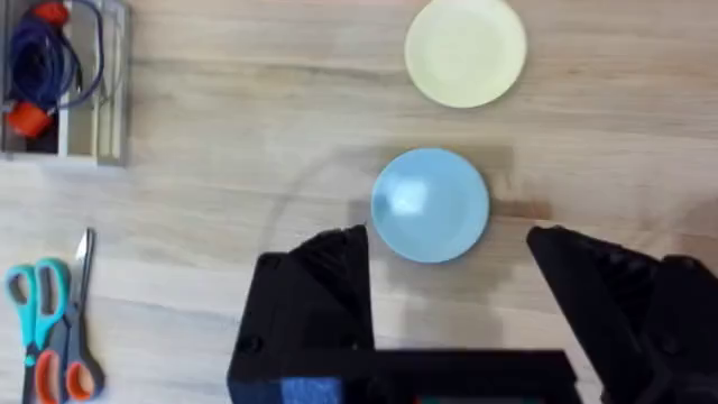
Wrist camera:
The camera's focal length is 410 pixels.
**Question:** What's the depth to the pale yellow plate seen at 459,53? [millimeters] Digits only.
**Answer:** 406

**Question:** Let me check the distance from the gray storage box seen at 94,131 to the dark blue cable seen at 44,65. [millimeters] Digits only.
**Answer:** 79

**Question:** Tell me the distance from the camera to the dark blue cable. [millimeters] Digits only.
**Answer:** 429

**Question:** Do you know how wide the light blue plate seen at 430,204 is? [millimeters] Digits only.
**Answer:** 115

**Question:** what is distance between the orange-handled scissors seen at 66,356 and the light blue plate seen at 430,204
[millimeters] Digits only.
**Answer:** 445

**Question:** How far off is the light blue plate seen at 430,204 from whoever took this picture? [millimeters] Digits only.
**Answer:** 413

